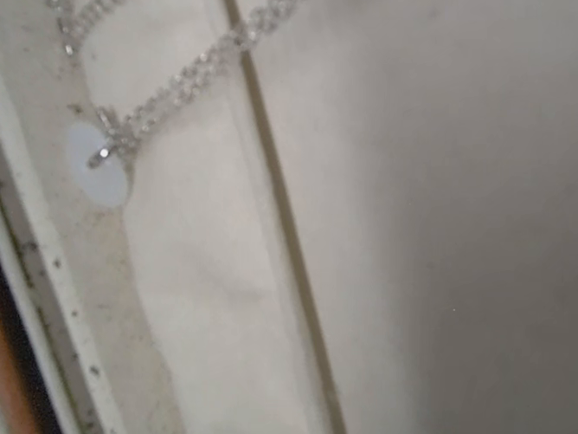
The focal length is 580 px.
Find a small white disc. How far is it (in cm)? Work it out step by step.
Pixel: (102, 182)
Edges: (69, 125), (120, 205)
Size in pixels = √((120 − 69)² + (205 − 125)²) = 95 px
Physical size ≈ 1.8 cm
Distance = focal length × physical size ÷ size in pixels = 580 × 1.8 ÷ 95 = 11.0 cm
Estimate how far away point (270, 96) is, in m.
0.080
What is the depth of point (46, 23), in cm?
11.3
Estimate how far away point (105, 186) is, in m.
0.111
